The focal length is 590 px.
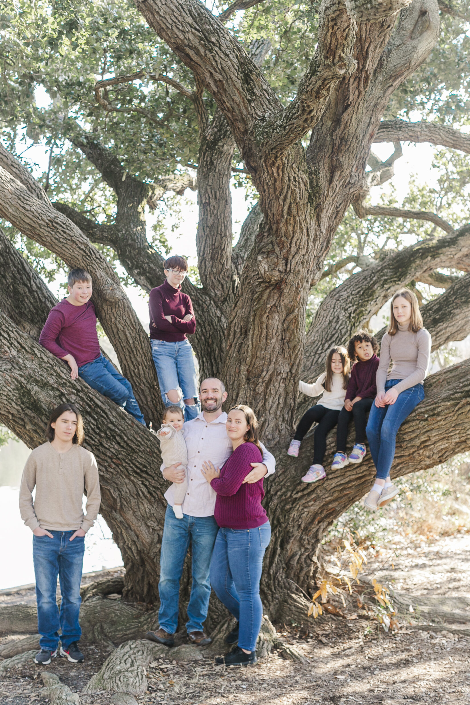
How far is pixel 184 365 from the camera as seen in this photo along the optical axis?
520cm

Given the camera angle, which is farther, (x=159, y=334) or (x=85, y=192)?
(x=85, y=192)

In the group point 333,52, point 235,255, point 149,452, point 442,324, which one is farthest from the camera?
point 235,255

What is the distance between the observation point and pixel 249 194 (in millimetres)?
9060

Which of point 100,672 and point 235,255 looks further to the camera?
point 235,255

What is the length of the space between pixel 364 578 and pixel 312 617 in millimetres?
900

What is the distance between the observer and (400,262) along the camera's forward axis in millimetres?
6363

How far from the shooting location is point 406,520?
1014 cm

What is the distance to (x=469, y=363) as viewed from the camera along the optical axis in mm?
4501

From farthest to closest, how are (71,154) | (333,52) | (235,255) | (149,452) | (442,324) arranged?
1. (71,154)
2. (235,255)
3. (442,324)
4. (149,452)
5. (333,52)

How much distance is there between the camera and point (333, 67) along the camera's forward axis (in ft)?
12.0

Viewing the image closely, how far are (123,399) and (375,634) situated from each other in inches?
110

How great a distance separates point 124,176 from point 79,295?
2.94m

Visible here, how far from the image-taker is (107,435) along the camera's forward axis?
15.3 feet

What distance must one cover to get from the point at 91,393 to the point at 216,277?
2296 millimetres

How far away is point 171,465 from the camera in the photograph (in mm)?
4000

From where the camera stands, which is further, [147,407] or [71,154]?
[71,154]

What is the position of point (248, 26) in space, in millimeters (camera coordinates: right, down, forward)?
(152, -3798, 6796)

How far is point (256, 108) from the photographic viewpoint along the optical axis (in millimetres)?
4711

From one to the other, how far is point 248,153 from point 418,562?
5792 mm

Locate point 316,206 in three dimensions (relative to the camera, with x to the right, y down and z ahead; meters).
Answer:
(0.69, -1.25, 4.99)

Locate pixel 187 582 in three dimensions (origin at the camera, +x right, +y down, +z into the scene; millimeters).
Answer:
(-377, 1817, 4628)

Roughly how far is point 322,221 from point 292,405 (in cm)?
165
